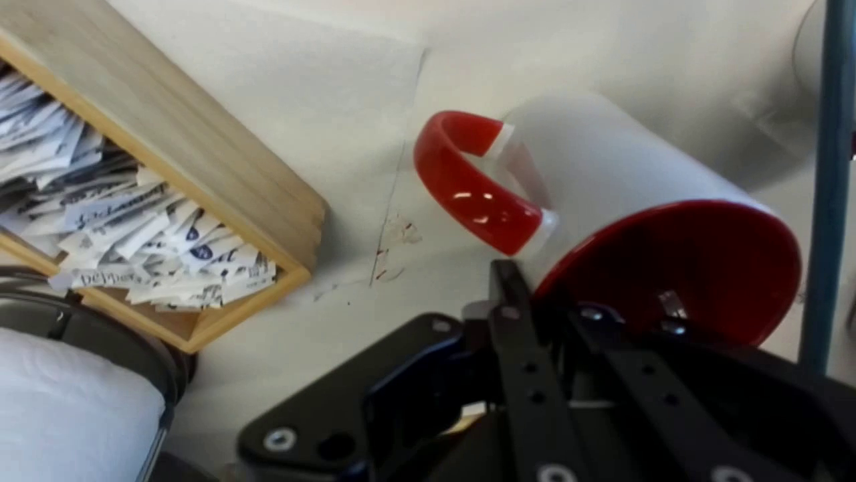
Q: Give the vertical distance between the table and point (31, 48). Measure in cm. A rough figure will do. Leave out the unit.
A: 6
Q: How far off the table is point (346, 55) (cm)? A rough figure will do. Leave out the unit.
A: 0
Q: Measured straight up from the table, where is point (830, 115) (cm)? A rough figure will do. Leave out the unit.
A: 9
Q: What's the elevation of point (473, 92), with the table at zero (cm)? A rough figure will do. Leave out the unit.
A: 0
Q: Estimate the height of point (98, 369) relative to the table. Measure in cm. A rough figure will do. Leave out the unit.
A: 5
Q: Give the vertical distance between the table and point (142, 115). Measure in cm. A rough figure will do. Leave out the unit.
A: 5
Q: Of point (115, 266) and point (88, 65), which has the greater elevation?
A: point (115, 266)
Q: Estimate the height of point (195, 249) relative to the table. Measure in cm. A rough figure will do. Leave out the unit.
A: 6
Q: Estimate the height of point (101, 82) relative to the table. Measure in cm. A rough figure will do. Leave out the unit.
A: 5
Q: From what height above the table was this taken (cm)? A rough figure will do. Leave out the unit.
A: 23
